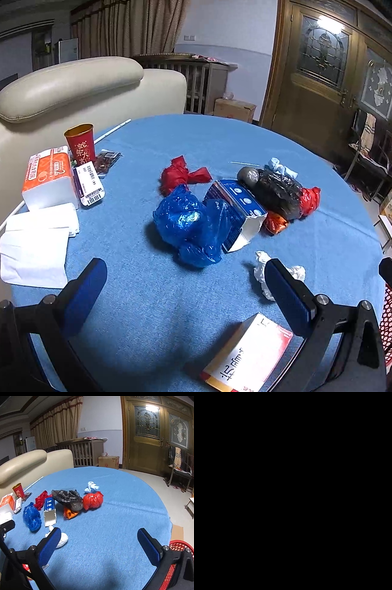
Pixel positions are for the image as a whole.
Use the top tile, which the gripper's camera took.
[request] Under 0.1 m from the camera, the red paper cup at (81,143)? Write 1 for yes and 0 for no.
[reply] 0
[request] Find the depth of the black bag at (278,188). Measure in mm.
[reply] approx. 239 mm
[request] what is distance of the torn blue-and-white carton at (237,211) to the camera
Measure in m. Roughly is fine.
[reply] approx. 0.23 m
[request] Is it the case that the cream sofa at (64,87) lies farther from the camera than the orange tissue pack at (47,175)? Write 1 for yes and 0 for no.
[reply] 1
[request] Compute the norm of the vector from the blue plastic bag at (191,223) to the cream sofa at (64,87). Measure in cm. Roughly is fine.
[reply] approx. 46 cm
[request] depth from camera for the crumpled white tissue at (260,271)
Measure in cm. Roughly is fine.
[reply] approx. 20 cm
